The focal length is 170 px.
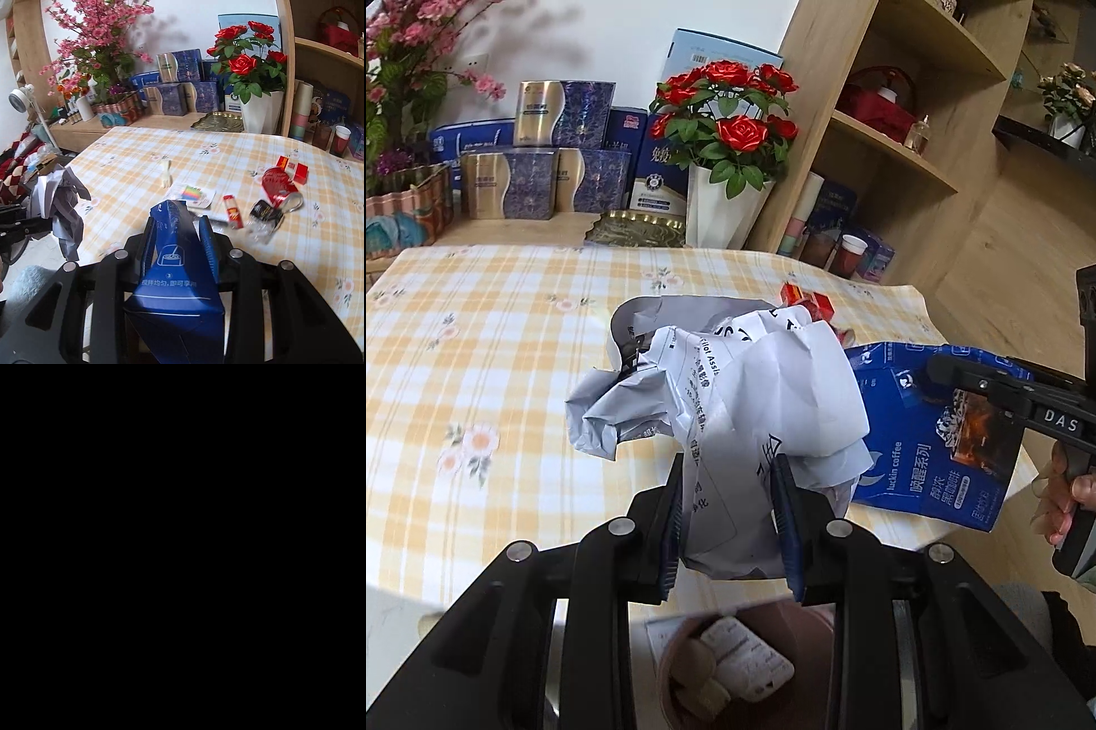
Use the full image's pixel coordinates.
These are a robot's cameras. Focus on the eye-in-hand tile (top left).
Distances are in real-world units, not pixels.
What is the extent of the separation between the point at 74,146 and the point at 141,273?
1.511m

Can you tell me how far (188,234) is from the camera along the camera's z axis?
0.097 metres

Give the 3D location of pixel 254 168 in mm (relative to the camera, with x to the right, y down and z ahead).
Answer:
(191, -35, 428)

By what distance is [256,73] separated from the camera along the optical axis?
39.8cm

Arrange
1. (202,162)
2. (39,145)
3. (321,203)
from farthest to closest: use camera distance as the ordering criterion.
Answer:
1. (39,145)
2. (202,162)
3. (321,203)

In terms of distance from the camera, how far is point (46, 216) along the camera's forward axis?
13.0 cm

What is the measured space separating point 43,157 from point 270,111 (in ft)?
4.786

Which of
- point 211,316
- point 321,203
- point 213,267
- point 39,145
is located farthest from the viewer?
point 39,145

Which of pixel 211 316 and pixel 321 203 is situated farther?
pixel 321 203

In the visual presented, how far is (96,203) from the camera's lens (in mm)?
418

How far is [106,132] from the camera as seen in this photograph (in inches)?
35.10

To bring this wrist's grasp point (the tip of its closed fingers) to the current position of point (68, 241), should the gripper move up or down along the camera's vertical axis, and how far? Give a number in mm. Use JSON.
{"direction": "down", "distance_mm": 26}

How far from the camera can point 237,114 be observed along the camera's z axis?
757mm

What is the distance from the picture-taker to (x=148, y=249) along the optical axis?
0.273 ft

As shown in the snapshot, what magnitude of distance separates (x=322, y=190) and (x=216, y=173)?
0.961 feet

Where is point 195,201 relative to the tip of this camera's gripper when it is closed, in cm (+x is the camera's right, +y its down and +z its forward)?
(3.1, 0.9, 24.8)

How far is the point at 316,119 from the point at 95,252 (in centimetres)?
88.5

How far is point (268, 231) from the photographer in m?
0.276

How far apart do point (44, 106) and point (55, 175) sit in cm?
191.4

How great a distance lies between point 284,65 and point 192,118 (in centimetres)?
49.5

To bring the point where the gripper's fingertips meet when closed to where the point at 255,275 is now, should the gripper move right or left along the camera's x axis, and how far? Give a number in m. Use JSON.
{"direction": "right", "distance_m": 0.034}

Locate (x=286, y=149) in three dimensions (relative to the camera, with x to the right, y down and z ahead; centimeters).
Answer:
(33.3, -10.2, 46.8)

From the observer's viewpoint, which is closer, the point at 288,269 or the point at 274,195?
the point at 288,269

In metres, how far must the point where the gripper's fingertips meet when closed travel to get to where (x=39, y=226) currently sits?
0.160

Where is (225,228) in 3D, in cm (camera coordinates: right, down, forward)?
(8.5, 9.0, 31.9)

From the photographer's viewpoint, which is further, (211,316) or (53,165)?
(53,165)

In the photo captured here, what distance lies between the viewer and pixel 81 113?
1.079 m
